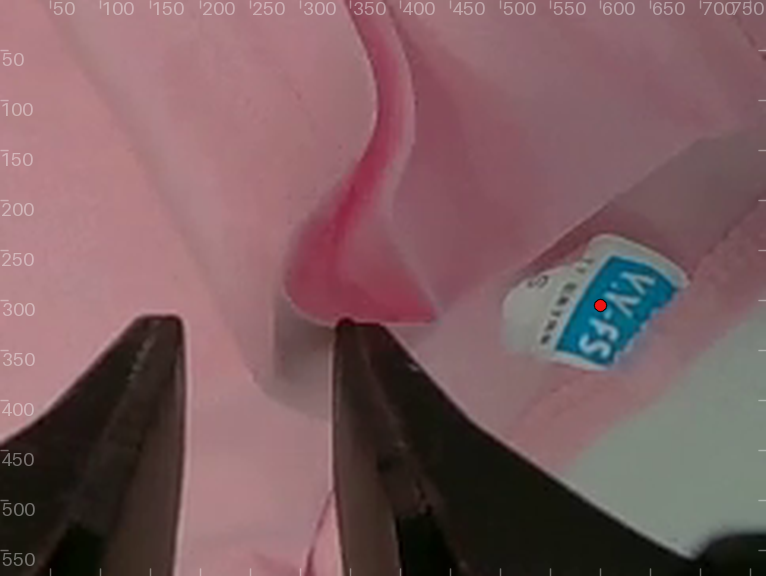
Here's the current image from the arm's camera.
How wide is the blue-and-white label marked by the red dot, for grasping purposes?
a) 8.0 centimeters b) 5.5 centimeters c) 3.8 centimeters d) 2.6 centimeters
d)

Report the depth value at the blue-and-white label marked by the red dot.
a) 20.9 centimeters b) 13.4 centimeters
a)

